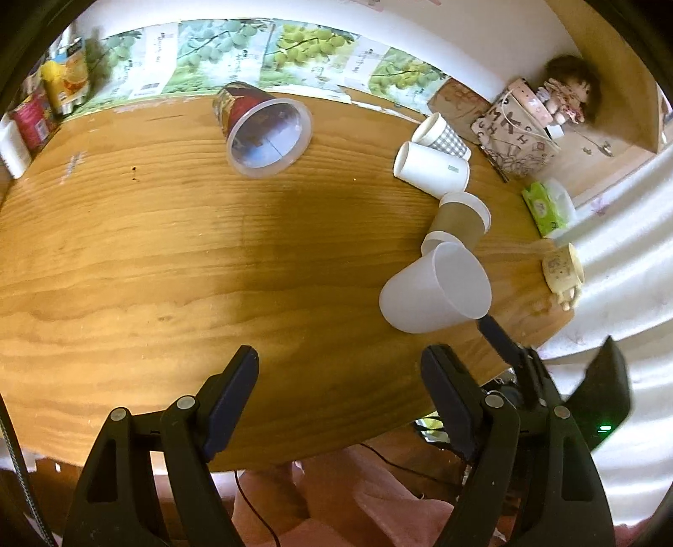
In the actual world, the wooden table at pixel (x=168, y=261) is how far from point (x=345, y=73)?
Options: 1025 millimetres | 294 millimetres | 446 millimetres | 676 millimetres
-> 446 millimetres
Is point (x=401, y=357) nearer the camera than the wooden table at pixel (x=168, y=261), or is it the reverse?
Options: point (x=401, y=357) | the wooden table at pixel (x=168, y=261)
-> the wooden table at pixel (x=168, y=261)
What's the distance to point (x=530, y=281) from the camera position?
Options: 48 millimetres | 96 millimetres | 387 millimetres | 193 millimetres
-> 387 millimetres
Give me the difference in range between point (x=550, y=261) and point (x=297, y=423), the first being farther.
Options: 216 millimetres | 127 millimetres | 365 millimetres
-> 216 millimetres
Please report the distance between the lens and point (x=266, y=410).
Options: 179 millimetres | 379 millimetres
-> 179 millimetres
What's the distance to point (x=345, y=73) from the camera position?
Options: 235 millimetres | 149 millimetres | 371 millimetres
-> 371 millimetres
how far away is point (x=228, y=246) from the camera in this shot
Options: 211 millimetres | 435 millimetres
-> 211 millimetres
